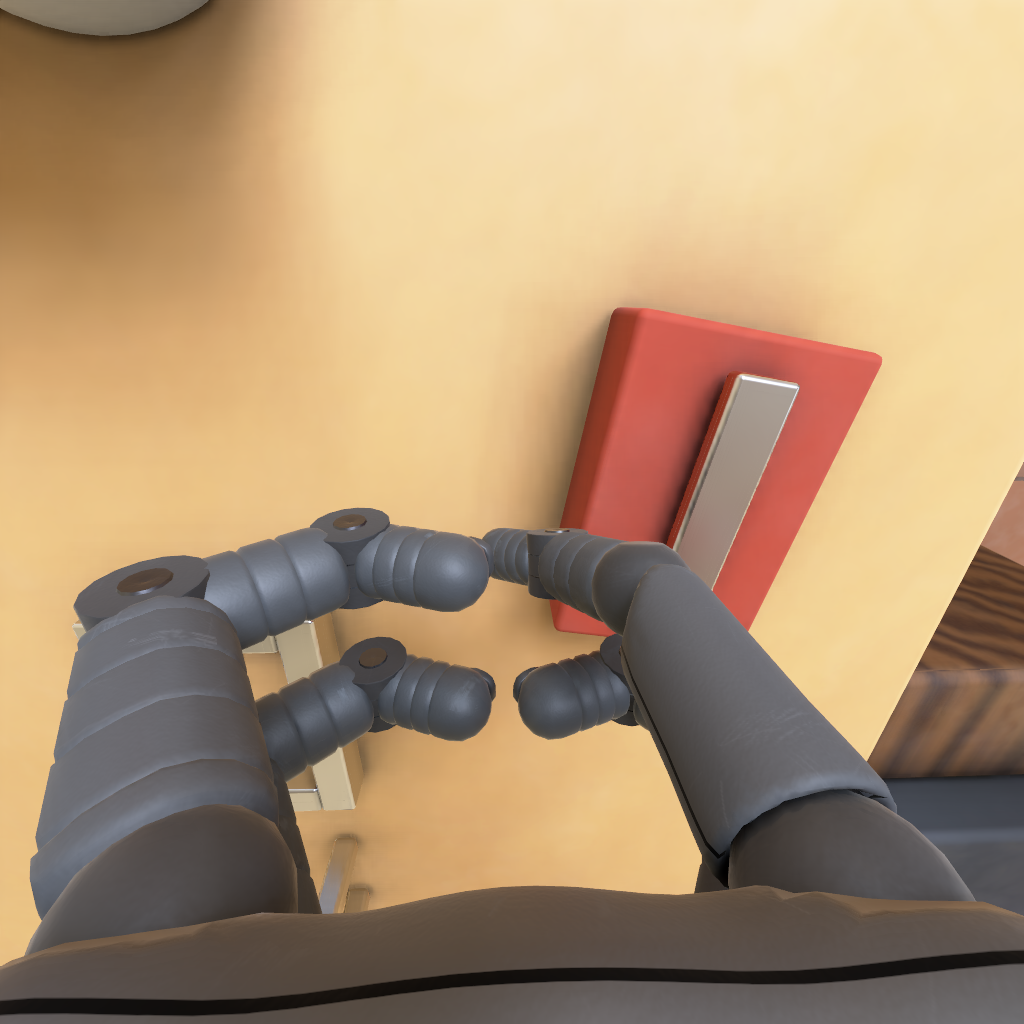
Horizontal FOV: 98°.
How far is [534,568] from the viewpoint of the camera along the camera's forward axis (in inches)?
4.42

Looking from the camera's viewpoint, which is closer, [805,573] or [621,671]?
[621,671]

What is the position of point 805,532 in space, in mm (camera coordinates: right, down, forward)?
(133, 9, 201)

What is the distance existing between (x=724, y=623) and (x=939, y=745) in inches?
22.13

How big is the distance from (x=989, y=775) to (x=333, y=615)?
0.64 m

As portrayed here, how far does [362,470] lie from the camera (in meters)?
0.18

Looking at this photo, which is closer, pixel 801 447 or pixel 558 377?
pixel 801 447

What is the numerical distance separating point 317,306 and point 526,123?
89 mm

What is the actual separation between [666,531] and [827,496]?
0.09 meters

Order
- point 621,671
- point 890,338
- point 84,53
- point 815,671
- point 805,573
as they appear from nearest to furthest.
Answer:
point 621,671
point 84,53
point 890,338
point 805,573
point 815,671

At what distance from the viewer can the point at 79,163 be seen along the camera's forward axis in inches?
5.36

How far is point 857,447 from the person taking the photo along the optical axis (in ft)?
0.61

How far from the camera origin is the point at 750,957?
0.092ft

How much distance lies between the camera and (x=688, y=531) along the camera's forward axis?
0.15 m

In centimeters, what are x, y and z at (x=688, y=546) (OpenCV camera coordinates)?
(5.9, 1.2, 14.9)

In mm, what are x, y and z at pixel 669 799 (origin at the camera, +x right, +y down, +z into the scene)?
(100, 182, 281)

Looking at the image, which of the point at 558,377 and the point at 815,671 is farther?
the point at 815,671

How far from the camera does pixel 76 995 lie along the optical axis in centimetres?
2.6

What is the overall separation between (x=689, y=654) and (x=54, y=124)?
0.725 ft

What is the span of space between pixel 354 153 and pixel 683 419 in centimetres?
13.2

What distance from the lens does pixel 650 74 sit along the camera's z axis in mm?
132

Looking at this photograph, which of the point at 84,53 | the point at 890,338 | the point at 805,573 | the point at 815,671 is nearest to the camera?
the point at 84,53

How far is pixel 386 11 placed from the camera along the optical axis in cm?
12.4
